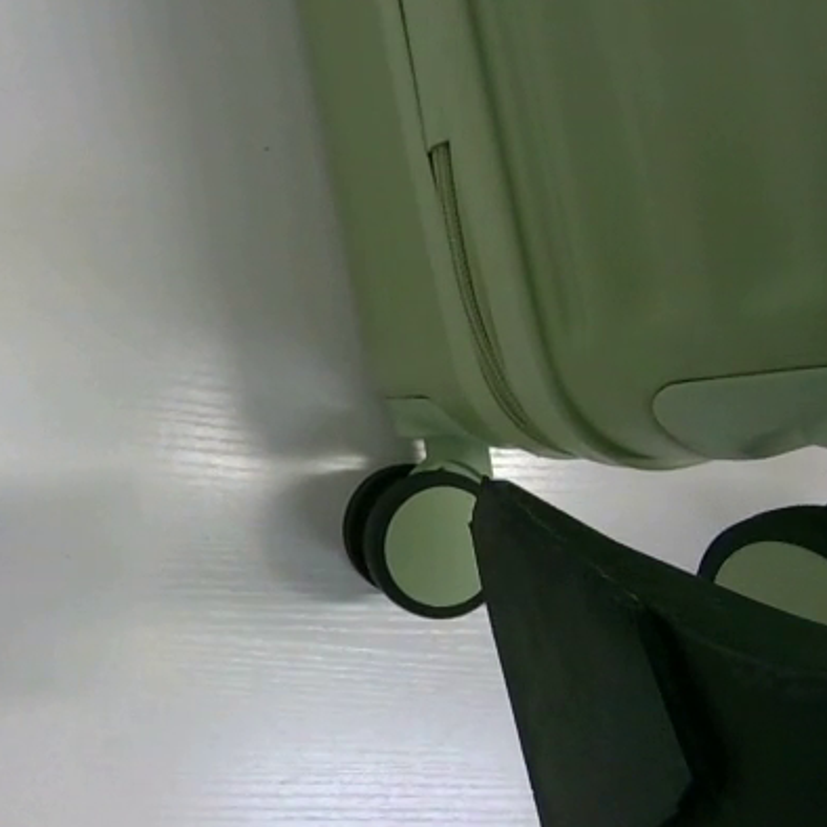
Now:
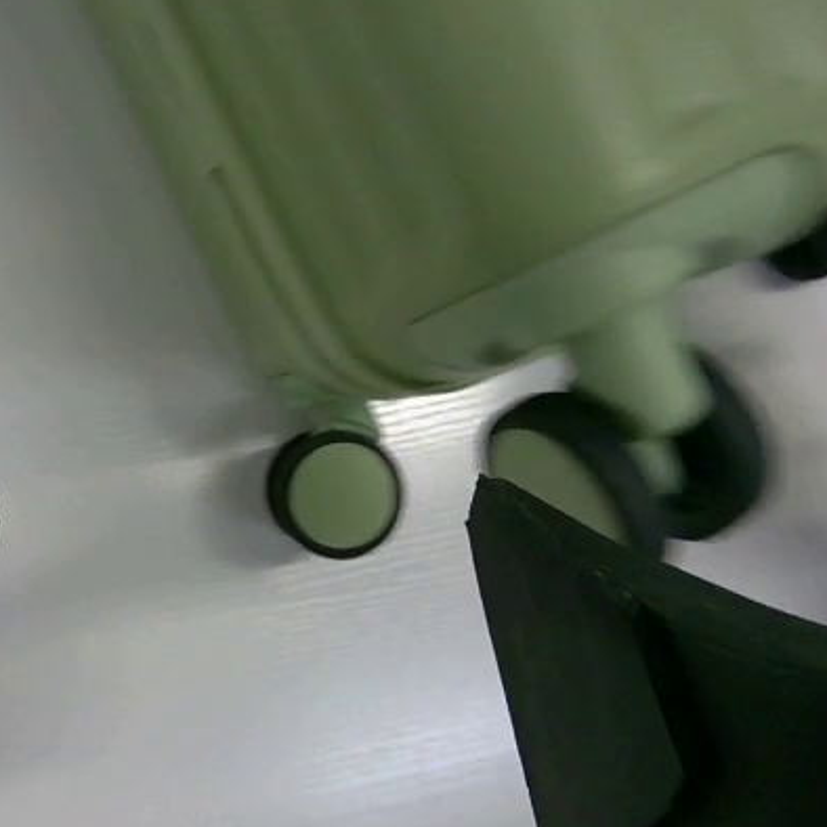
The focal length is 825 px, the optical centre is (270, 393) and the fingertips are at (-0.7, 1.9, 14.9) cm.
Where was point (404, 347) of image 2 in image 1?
[633, 407]
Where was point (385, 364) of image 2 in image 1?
[590, 419]
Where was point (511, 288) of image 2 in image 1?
out of view
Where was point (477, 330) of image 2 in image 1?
[768, 413]
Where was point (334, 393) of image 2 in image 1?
[476, 433]
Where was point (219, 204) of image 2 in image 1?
[426, 186]
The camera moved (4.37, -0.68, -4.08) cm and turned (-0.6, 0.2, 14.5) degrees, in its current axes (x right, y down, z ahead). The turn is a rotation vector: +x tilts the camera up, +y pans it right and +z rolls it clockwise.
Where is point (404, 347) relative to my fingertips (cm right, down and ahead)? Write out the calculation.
In image 1: (633, 407)
Lens distortion: small
Corrected for the turn = (633, 407) rotated by (0.6, -0.2, -14.5) degrees = (621, 308)
Parallax in x = 621 - 404 = 217 px
Pixels from centre = 621 - 270 = 351 px
Depth = (focal length * move right - pixels from centre * move ahead) / parallax = (825 * 4.37 - 351 * (-4.08)) / 217 = (3605.25 - (-1432.08)) / 217 = 5037.33 / 217 = 23.2 cm
Right of the camera = (x - centre x) * depth / focal length = (404 - 270) * 23.2 / 825 = 3.8 cm
Down from the camera = (y - centre y) * depth / focal length = (347 - 393) * 23.2 / 825 = -1.3 cm
From the fingertips = (right, down, depth) - fingertips = (3.8, -1.3, 23.2) - (-0.7, 1.9, 14.9) = (4.5, -3.2, 8.3) cm
Is that point where the fingertips would close? no
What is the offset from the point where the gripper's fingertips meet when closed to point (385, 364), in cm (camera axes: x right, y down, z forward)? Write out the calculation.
In image 1: (590, 419)
Lens distortion: small
Corrected for the turn = (590, 419) rotated by (0.6, -0.2, -14.5) degrees = (582, 330)
Parallax in x = 582 - 385 = 197 px
Pixels from centre = 582 - 270 = 312 px
Depth = (focal length * move right - pixels from centre * move ahead) / parallax = (825 * 4.37 - 312 * (-4.08)) / 197 = (3605.25 - (-1272.96)) / 197 = 4878.21 / 197 = 24.8 cm
Right of the camera = (x - centre x) * depth / focal length = (385 - 270) * 24.8 / 825 = 3.5 cm
Down from the camera = (y - centre y) * depth / focal length = (364 - 393) * 24.8 / 825 = -0.9 cm
From the fingertips = (right, down, depth) - fingertips = (3.5, -0.9, 24.8) - (-0.7, 1.9, 14.9) = (4.2, -2.8, 9.9) cm
Is that point where the fingertips would close? no
